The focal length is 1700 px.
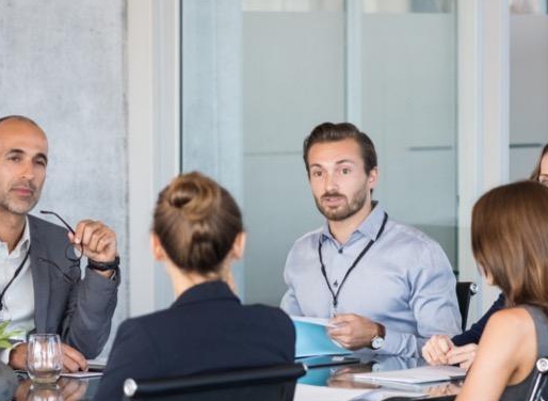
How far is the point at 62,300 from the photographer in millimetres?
4922

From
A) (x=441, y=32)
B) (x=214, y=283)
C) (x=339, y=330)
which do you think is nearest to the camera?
(x=214, y=283)

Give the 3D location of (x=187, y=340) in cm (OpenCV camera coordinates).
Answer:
(-17, 28, 336)

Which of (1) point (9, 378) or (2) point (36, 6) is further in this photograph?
(2) point (36, 6)

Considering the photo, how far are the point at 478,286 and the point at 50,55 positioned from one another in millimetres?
2299

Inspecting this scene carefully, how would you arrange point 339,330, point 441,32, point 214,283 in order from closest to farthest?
point 214,283 < point 339,330 < point 441,32

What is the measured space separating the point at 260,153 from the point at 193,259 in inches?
145

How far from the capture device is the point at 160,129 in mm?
7419

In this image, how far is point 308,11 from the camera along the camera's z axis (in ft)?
23.3

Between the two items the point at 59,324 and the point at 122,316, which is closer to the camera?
the point at 59,324

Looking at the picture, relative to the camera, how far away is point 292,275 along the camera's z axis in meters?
5.30

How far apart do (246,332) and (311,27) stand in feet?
12.5

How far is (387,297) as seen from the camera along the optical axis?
5076 mm

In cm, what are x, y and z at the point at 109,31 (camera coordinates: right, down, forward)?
(-72, -74, 744)

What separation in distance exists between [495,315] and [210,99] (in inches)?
145

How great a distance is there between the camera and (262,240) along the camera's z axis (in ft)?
23.7

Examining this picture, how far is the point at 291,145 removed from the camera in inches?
284

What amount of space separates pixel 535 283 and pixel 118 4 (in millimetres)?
3933

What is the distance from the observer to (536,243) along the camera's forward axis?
3903 mm

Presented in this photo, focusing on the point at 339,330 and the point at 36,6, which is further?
the point at 36,6

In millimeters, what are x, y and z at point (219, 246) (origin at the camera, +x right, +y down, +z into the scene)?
(-116, 98, 3591)

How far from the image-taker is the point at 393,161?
22.3ft

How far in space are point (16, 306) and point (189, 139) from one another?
8.52 feet
